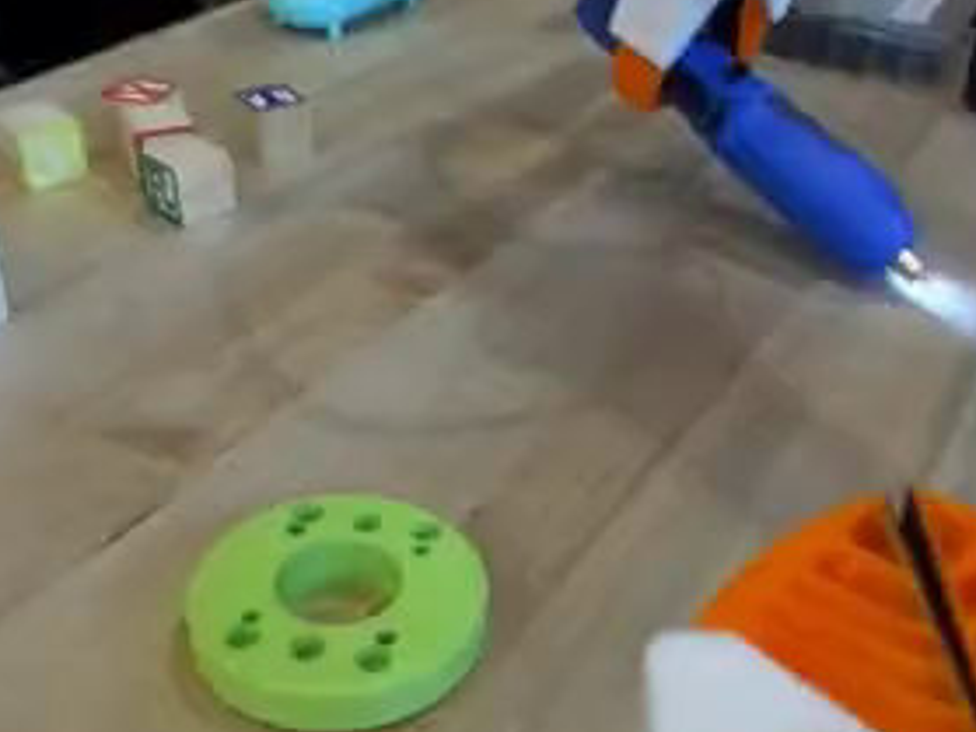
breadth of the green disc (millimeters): 85
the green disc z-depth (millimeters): 398
